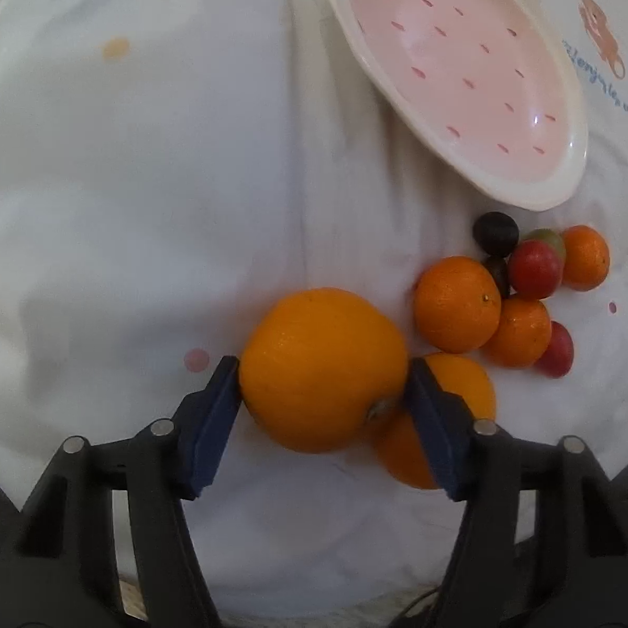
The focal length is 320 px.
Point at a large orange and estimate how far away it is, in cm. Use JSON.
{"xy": [324, 364], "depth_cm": 9.1}
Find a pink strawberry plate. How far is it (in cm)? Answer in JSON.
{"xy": [455, 42], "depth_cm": 14.1}
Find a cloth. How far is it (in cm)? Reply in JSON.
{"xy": [164, 144], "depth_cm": 9.4}
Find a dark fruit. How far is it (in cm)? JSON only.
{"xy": [496, 234], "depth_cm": 14.5}
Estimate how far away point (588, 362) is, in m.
0.18
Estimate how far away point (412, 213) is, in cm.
13.6
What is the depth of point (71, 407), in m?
0.09
